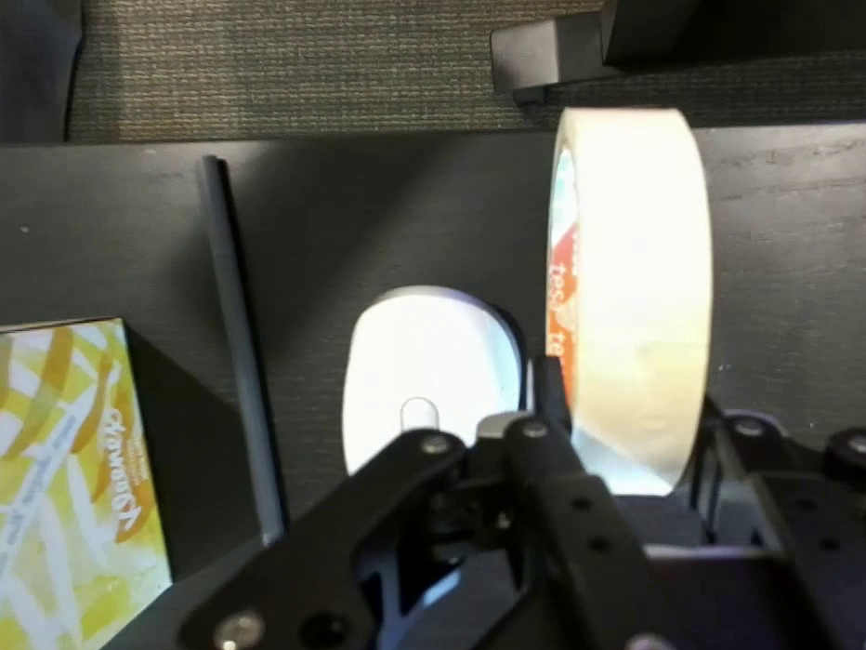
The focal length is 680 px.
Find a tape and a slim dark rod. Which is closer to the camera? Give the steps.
Tape: pixel (640, 259), depth: about 13.7 cm
Slim dark rod: pixel (239, 343), depth: about 26.0 cm
Depths: 13.7 < 26.0
Answer: tape
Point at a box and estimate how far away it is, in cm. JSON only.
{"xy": [28, 484], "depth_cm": 21.1}
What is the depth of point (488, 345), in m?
0.226
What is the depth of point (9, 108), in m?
0.839
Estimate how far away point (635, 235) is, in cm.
13.8
